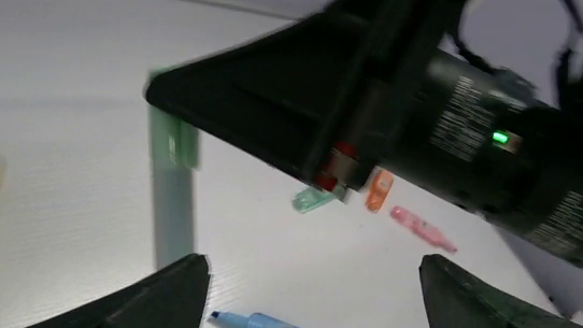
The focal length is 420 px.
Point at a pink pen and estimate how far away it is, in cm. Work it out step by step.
Position in the image: (399, 214)
Endpoints: (392, 207), (455, 251)
Span in pixels = sqrt((455 - 392)^2 + (251 - 207)^2) = 77 px
Real span ≈ 11.6 cm
Depth = focal length * real span / span in pixels = 420 * 11.6 / 77 = 63.3 cm
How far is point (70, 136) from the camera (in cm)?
38.0
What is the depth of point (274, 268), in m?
0.42
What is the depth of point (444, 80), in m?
0.16
